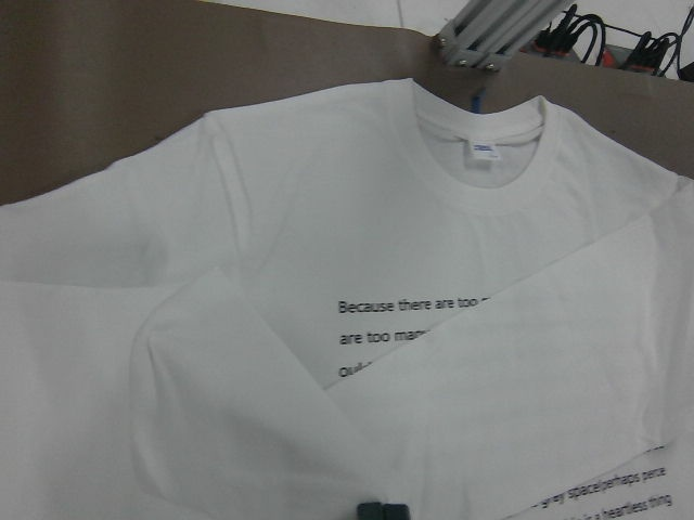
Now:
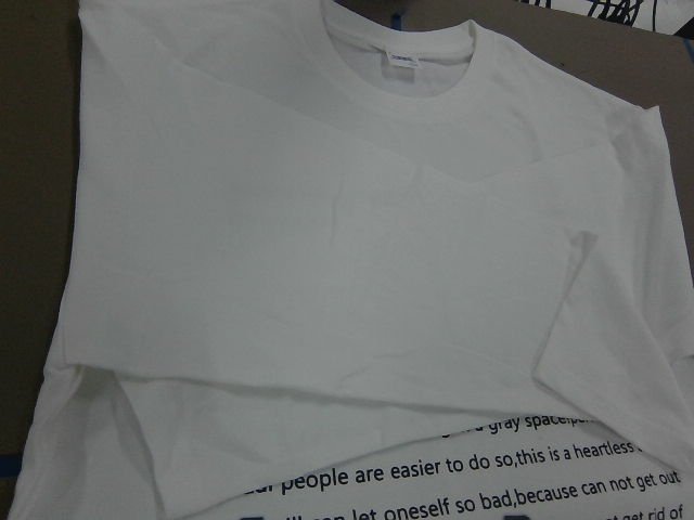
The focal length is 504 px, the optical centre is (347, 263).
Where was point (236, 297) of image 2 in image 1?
[363, 413]
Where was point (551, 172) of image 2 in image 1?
[602, 254]
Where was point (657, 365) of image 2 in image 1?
[676, 429]
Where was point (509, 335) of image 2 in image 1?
[568, 417]
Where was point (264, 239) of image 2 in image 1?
[380, 354]
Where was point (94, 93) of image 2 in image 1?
[227, 221]
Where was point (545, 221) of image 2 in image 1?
[597, 304]
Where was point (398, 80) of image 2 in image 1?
[479, 171]
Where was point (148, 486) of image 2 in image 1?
out of view
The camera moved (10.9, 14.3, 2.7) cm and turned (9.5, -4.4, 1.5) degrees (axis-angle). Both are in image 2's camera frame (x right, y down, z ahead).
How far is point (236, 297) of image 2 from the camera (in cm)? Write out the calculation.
Match in image 1: (363, 413)
Lens distortion: small
Corrected for the turn = (363, 413) rotated by (-9.5, 4.4, -1.5) degrees = (410, 510)
Shift in y = 510 - 297 = 213 px
Pixels from centre = 510 - 263 = 247 px
Depth = (focal length × move down - pixels from centre × move ahead) / shift = (504 × 14.3 - 247 × 2.7) / 213 = (7207.2 - 666.9) / 213 = 6540.3 / 213 = 30.7 cm
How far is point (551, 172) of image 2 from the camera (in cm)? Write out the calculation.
Match in image 1: (602, 254)
Lens distortion: small
Corrected for the turn = (602, 254) rotated by (-9.5, 4.4, -1.5) degrees = (656, 332)
Shift in y = 332 - 172 = 160 px
Pixels from centre = 332 - 263 = 69 px
Depth = (focal length × move down - pixels from centre × move ahead) / shift = (504 × 14.3 - 69 × 2.7) / 160 = (7207.2 - 186.3) / 160 = 7020.9 / 160 = 43.9 cm
